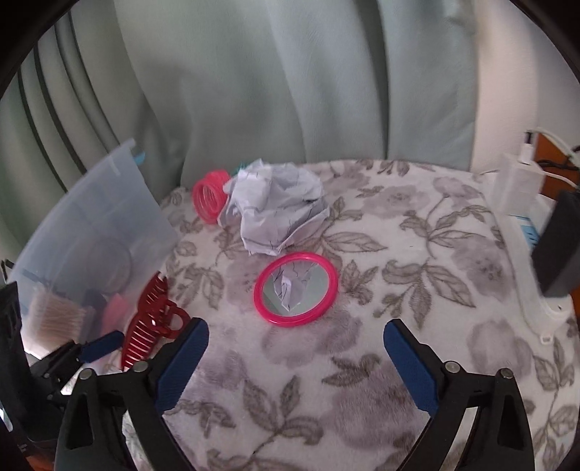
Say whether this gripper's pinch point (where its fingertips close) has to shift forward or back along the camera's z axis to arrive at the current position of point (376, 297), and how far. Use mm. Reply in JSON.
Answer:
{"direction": "forward", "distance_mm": 26}

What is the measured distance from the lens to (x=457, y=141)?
0.203 metres

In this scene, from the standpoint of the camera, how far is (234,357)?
6.08 inches

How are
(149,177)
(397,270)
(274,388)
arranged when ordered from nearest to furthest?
(274,388) < (397,270) < (149,177)

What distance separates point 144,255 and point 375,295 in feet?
0.892

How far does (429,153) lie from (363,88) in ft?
0.400

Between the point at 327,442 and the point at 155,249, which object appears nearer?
the point at 327,442

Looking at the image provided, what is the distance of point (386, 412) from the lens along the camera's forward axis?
9.9 cm

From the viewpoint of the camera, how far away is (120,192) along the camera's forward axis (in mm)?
196

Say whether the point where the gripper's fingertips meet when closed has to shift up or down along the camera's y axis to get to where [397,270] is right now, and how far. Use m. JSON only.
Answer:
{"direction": "up", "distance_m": 0.024}

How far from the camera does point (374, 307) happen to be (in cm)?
15.0

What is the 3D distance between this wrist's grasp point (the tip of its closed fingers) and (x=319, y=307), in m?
0.036

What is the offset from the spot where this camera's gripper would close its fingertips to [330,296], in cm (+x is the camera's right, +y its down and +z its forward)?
(2.7, -0.5, 3.5)

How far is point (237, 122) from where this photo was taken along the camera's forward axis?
0.277 meters

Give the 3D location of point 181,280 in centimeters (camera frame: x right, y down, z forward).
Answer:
(-13.0, 3.0, 23.7)

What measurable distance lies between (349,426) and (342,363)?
0.143 ft

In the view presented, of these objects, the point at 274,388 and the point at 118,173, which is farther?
the point at 118,173

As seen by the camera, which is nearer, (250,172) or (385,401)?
(385,401)

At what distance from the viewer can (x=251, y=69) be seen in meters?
0.202

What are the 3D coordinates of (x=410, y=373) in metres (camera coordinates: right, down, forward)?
(0.049, 0.050, 0.075)

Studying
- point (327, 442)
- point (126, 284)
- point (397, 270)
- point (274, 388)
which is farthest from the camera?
point (126, 284)

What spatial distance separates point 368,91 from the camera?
0.601 ft

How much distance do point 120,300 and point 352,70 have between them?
0.375 m

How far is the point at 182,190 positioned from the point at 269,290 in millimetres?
370

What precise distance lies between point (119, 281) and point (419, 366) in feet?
0.978

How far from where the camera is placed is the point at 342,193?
255mm

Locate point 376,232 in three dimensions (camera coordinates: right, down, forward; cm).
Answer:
(7.8, -2.1, 19.9)
